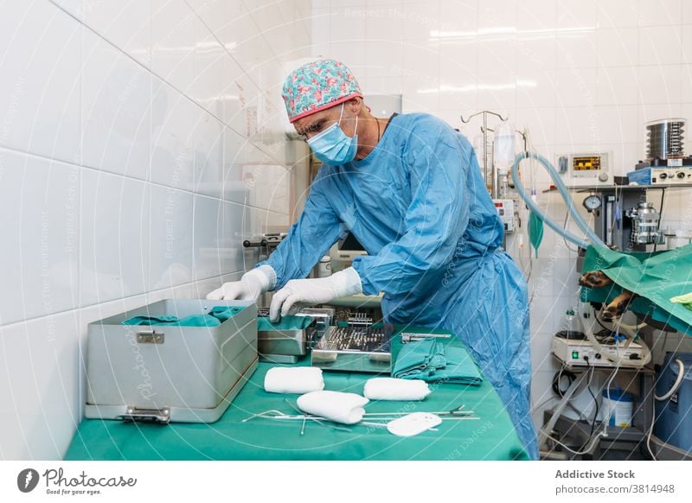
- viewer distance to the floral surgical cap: 5.1 ft
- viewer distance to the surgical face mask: 5.2 ft
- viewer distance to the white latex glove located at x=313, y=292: 4.7 ft
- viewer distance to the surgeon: 5.5 ft
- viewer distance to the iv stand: 8.3 ft
